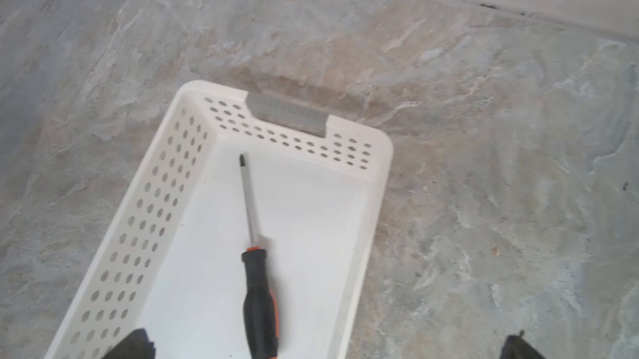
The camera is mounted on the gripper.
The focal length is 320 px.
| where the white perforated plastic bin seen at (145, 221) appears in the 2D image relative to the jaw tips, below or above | above |
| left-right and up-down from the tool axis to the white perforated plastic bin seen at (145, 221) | left 7.6 inches / down 3.7 inches |
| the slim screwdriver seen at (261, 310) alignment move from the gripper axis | left 3.3 inches / down 6.3 inches |
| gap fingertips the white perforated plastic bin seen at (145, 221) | 11.1 inches |
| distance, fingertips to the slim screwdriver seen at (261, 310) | 9.0 inches |
